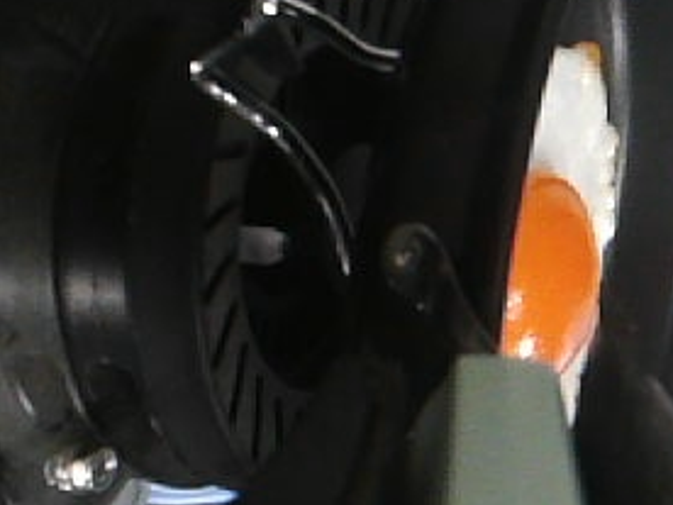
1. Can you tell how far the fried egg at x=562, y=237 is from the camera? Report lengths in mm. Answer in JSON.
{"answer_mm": 225}
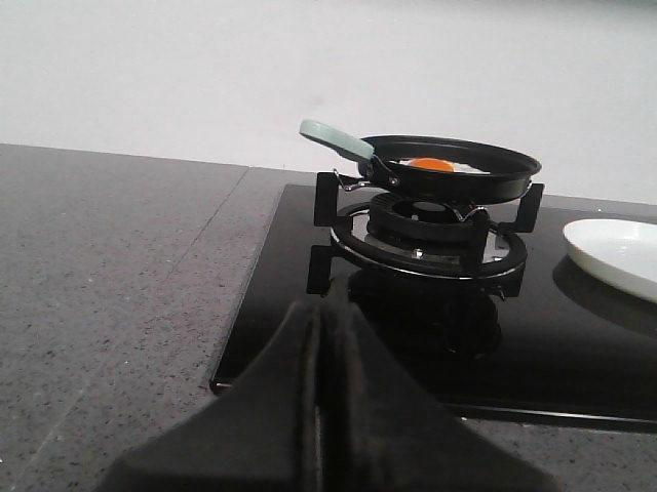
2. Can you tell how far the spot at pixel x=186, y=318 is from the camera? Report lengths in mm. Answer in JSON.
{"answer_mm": 316}
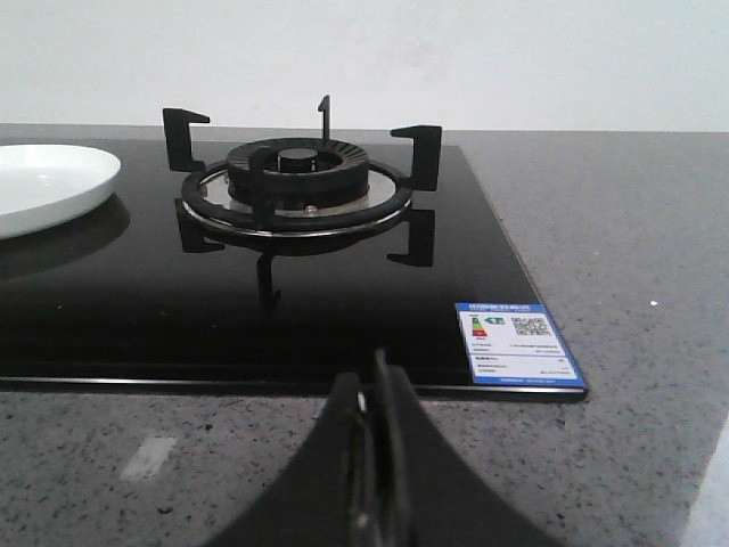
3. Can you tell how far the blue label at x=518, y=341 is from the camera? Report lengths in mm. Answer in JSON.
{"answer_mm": 263}
